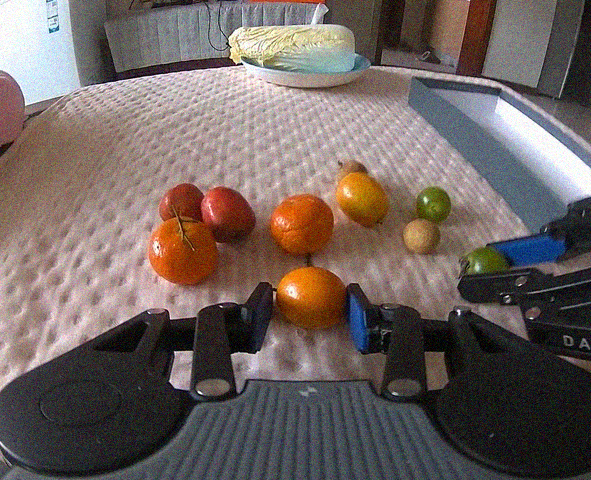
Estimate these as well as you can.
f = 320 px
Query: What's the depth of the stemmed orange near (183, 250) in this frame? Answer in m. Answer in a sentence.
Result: Looking through the camera, the stemmed orange near (183, 250) is about 0.165 m away.
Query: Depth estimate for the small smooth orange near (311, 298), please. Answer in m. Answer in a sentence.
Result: The small smooth orange near (311, 298) lies at roughly 0.138 m from the camera.
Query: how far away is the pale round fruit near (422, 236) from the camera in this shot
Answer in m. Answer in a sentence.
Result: From the lens, the pale round fruit near (422, 236) is about 0.194 m away.
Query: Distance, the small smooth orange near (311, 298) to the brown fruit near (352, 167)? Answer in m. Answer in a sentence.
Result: The small smooth orange near (311, 298) and the brown fruit near (352, 167) are 0.133 m apart.
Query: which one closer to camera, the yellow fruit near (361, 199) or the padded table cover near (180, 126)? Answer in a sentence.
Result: In the comparison between the yellow fruit near (361, 199) and the padded table cover near (180, 126), the closer to the camera is the yellow fruit.
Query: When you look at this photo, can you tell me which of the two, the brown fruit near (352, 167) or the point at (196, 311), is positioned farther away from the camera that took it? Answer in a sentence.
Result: Comparing how far the brown fruit near (352, 167) and the point at (196, 311) are from the camera, the farther is the brown fruit near (352, 167).
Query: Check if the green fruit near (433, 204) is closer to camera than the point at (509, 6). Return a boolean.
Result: true
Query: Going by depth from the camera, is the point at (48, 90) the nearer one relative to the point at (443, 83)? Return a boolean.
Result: false
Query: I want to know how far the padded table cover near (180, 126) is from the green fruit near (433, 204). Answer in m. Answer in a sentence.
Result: distance from the padded table cover near (180, 126) to the green fruit near (433, 204) is roughly 0.275 m
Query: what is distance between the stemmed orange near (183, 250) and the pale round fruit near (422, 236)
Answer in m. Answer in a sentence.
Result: Between the stemmed orange near (183, 250) and the pale round fruit near (422, 236), the distance is 0.142 m.
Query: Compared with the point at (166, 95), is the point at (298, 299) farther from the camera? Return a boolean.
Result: false
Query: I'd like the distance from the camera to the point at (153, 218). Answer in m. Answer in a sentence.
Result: The point at (153, 218) appears at a camera distance of 0.221 m.
